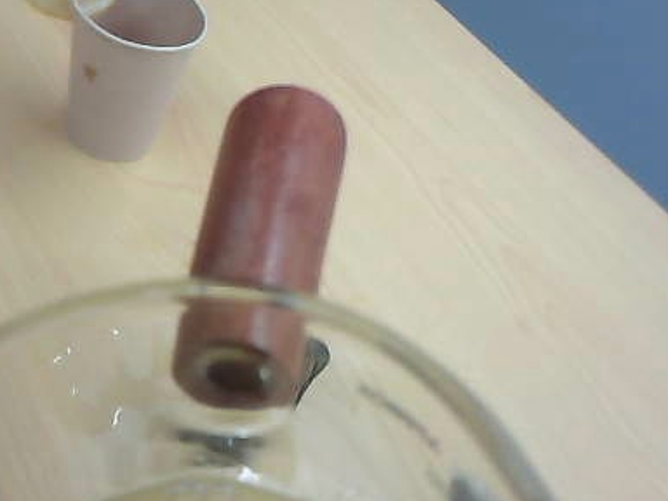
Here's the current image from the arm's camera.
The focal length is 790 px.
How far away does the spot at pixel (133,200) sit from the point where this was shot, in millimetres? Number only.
446
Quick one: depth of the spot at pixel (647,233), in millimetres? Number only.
629
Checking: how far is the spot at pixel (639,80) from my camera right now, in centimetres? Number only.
165.4
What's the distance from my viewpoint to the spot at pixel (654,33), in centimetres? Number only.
160.1
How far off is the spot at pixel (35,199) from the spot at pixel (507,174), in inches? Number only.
13.9
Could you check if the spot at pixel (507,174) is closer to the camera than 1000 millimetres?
yes
